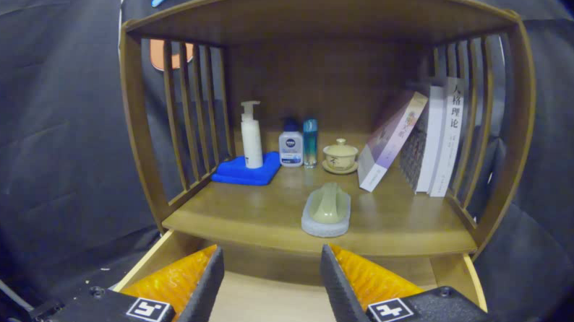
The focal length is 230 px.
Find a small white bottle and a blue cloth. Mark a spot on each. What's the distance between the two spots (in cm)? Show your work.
Small white bottle: pixel (249, 123), depth ~ 54.5 cm
Blue cloth: pixel (233, 172), depth ~ 52.6 cm
Difference in the image plane ~ 13.6 cm
Depth difference = 54.5 - 52.6 = 1.9 cm
Straight-line distance = sqrt(difference in the image plane**2 + depth difference**2) = sqrt(13.6**2 + 1.9**2) = 13.7 cm
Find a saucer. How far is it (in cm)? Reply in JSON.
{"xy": [326, 165], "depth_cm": 55.1}
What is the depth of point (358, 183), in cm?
48.3
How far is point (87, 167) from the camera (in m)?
0.856
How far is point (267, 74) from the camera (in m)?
0.556
